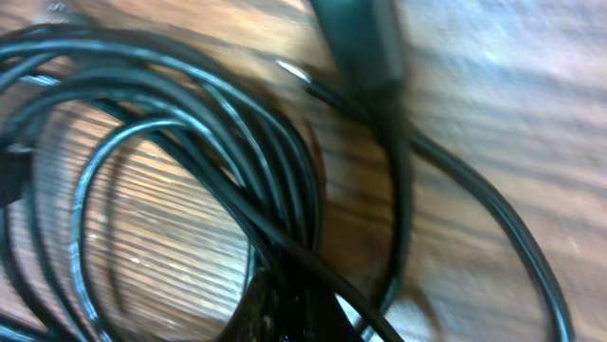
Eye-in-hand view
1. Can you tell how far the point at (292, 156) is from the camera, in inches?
About 3.6 inches.
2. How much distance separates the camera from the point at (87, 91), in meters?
Looks like 0.098 meters.
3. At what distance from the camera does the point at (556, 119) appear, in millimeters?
The point at (556, 119) sits about 75 millimeters away.
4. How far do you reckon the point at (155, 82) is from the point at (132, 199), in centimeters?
Approximately 4.4 centimeters.
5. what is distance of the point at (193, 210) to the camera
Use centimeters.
Maybe 10.6 centimeters.
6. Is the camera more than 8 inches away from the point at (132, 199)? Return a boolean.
false
